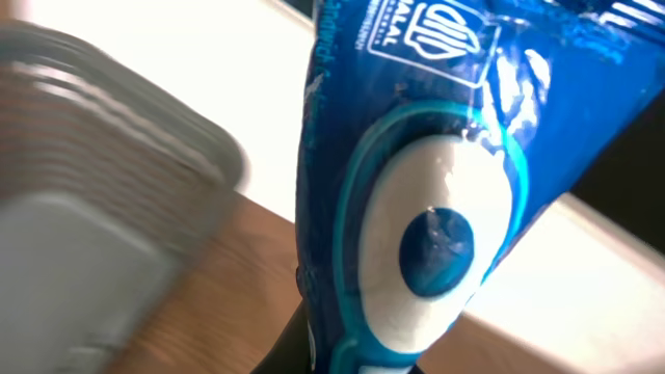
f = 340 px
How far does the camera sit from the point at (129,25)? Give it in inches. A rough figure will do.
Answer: 21 in
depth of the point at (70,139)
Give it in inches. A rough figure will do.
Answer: 21 in
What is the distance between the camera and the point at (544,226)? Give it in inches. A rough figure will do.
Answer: 26 in
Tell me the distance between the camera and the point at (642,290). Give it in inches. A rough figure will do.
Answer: 28 in
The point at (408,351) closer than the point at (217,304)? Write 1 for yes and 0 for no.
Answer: 1
